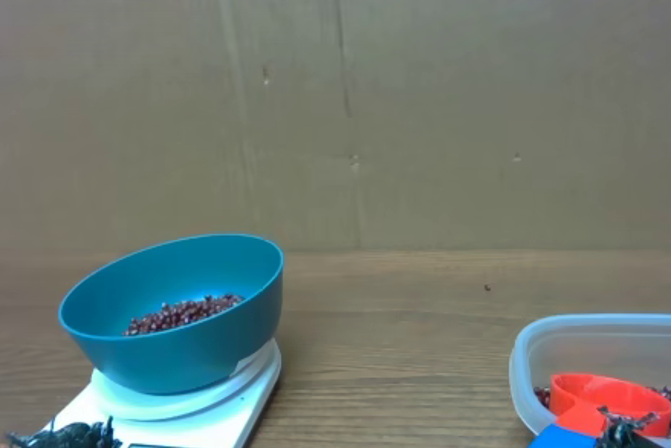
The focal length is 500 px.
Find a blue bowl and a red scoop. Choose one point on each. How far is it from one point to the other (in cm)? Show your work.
Blue bowl: pixel (171, 361), depth ≈ 32.3 cm
Red scoop: pixel (602, 387), depth ≈ 29.5 cm
Gap in the image plane ≈ 26.8 cm
Depth gap = 32.3 - 29.5 = 2.8 cm
Straight-line distance = sqrt(gap in the image plane^2 + depth gap^2) = sqrt(26.8^2 + 2.8^2) = 26.9 cm
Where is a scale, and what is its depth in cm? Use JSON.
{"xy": [182, 431], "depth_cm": 34.0}
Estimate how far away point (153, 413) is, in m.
0.345
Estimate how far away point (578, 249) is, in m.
0.587
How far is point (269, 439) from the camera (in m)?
0.357
